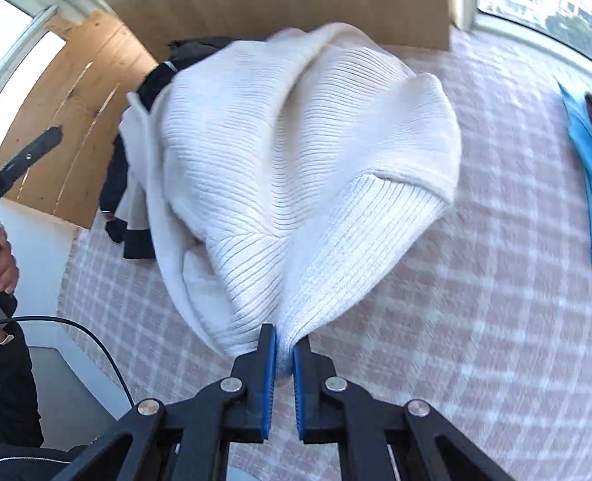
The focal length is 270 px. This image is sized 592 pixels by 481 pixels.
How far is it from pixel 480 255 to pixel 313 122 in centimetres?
18.7

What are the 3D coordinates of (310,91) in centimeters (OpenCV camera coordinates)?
(1.1, -10.2, 16.5)

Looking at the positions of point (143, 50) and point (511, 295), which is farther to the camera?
point (143, 50)

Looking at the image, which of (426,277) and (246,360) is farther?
(426,277)

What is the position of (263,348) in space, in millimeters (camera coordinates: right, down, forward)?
(-12, 41, 96)

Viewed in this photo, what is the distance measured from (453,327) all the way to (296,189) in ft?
0.591

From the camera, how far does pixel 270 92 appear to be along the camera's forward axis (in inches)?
6.28

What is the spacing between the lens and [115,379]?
11.93 inches

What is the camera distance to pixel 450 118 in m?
0.132

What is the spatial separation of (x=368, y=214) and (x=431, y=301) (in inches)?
5.66

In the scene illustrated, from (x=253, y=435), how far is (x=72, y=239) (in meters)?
0.613

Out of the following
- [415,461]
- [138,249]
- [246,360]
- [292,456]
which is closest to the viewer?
[415,461]

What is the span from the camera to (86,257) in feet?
1.313

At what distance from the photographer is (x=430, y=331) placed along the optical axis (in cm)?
20.5

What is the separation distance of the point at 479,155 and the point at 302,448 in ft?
1.155

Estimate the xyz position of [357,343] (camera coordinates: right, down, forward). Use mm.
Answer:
(55, 90, 223)

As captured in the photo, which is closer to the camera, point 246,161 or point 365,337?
point 246,161

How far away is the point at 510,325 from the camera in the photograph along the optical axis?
17.9cm

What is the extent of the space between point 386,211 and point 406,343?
0.148m

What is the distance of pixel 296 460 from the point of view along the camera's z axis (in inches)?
8.00

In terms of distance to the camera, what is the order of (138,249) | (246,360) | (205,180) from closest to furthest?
(246,360), (205,180), (138,249)

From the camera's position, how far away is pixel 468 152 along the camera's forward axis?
0.234 meters

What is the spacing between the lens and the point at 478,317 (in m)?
0.193
